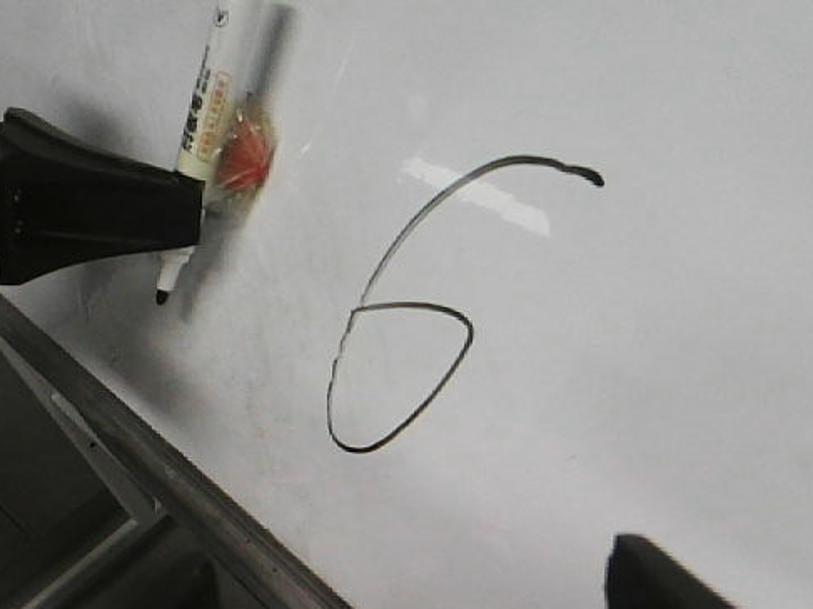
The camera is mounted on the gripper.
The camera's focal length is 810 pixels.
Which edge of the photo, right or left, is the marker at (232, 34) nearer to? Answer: left
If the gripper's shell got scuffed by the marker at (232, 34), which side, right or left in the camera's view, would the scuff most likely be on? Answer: left
